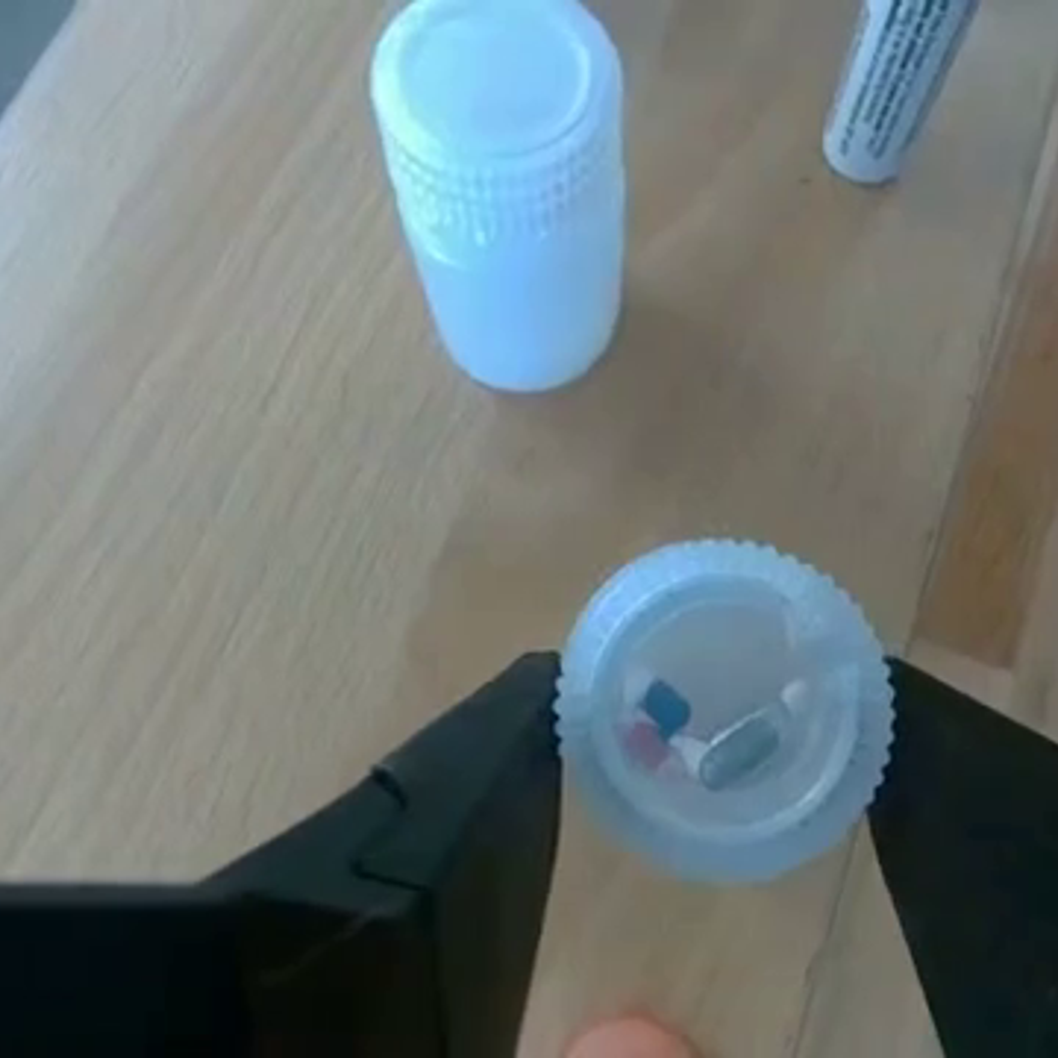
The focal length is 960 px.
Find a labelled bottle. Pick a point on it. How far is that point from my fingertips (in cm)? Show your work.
Where the fingertips would meet: at (730, 705), depth ≈ 11.0 cm
Labelled bottle: at (874, 104), depth ≈ 16.9 cm
Ahead = object depth - fingertip depth = 16.9 - 11.0 = 5.9 cm
Right of the fingertips ≈ 3.2 cm
Down from the fingertips ≈ -9.7 cm
Straight-line distance = √(ahead² + right² + down²) = √(5.9² + 3.2² + (-9.7)²) = 11.8 cm
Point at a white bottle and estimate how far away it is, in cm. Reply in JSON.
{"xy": [495, 69], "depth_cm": 12.0}
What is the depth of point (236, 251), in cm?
17.8
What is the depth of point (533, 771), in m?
0.082
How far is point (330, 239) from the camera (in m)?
0.180
